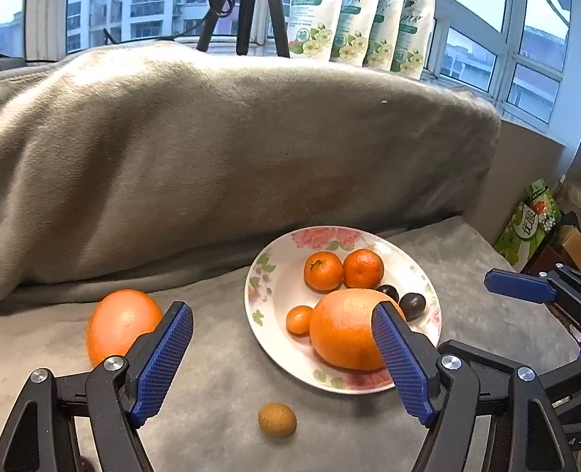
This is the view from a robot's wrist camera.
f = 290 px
distance camera to the blanket-covered cushion seen at <196, 144> (inches) = 7.2
the small brown fruit seen at <278, 420> distance from viewpoint (inches) = 6.3
d_depth(the point at <213, 176>, the point at <89, 136>) (inches) = 2.1
the flowered white plate seen at <263, 292> depth from viewpoint (inches) = 9.3
depth to the point at <122, 12> (inches) = 22.8
depth reading for the point at <82, 218> (inches) = 7.1
farther object (the point at <245, 322> | the point at <302, 3>) = point at <302, 3>
range to the point at <469, 146> (inches) = 12.7
